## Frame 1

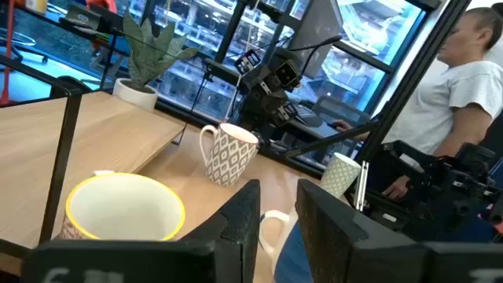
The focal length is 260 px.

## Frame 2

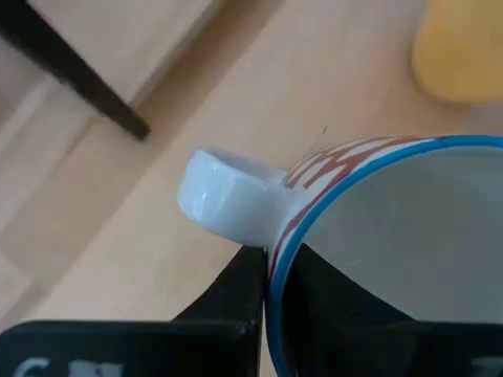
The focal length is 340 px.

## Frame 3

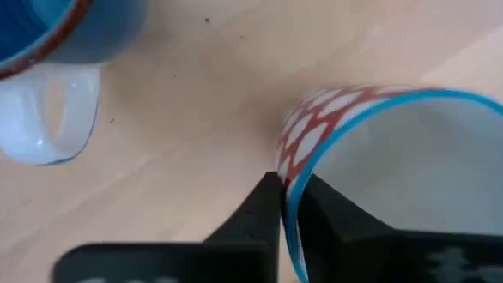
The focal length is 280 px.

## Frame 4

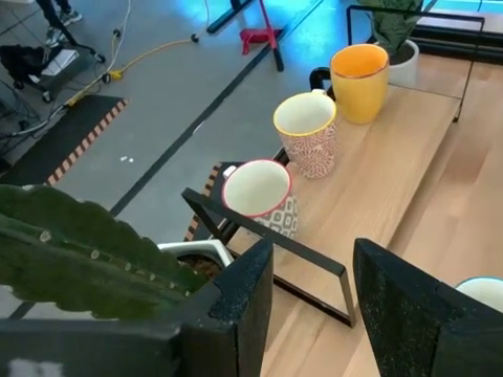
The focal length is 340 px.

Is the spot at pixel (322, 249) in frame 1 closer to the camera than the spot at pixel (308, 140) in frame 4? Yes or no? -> Yes
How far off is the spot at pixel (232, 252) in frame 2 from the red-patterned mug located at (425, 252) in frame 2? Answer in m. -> Approximately 0.116 m
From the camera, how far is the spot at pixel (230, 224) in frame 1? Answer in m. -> Approximately 0.066 m
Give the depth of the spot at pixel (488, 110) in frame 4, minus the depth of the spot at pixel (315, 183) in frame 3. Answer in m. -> 0.469 m
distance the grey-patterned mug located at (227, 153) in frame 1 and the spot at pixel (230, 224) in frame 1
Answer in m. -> Approximately 0.422 m
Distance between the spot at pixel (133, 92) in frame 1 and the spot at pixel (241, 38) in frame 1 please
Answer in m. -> Approximately 0.953 m
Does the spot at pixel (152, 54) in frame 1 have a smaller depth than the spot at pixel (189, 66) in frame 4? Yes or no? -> Yes
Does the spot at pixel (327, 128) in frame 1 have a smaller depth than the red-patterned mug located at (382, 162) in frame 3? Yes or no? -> No
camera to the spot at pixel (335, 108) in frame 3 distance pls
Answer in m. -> Approximately 0.101 m
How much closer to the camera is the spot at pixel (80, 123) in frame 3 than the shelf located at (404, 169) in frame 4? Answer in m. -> 0.374 m
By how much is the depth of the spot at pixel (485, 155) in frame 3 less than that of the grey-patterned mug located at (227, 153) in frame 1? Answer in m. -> 0.376 m
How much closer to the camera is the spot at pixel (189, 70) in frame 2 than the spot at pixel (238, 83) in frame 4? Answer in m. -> 2.232 m
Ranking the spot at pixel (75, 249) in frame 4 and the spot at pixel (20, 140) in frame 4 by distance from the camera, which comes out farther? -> The spot at pixel (20, 140) in frame 4
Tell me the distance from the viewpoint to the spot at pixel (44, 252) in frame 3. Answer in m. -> Approximately 0.179 m
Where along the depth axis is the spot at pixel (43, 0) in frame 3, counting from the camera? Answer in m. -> Approximately 0.143 m
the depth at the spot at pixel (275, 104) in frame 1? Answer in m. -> Approximately 0.579 m
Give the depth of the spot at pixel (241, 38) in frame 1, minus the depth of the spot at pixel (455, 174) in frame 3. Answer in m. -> 1.263 m
